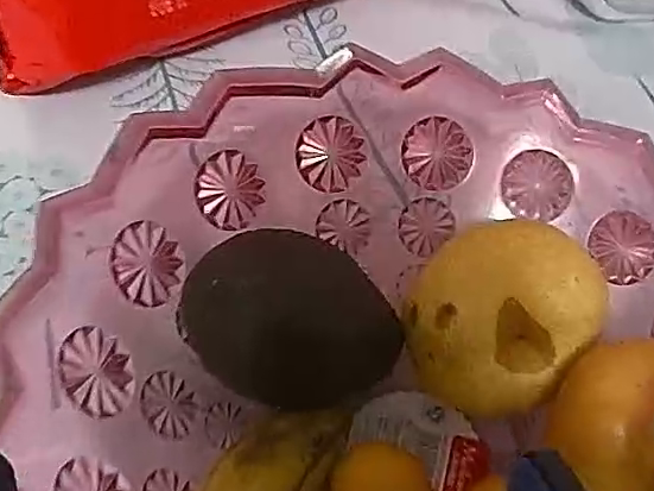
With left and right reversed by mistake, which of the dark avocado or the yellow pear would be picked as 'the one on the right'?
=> The dark avocado
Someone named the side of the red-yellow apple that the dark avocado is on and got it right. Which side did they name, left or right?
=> Left
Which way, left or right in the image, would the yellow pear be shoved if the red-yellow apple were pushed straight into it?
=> Left
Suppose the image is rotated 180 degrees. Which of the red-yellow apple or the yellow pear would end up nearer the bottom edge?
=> The yellow pear
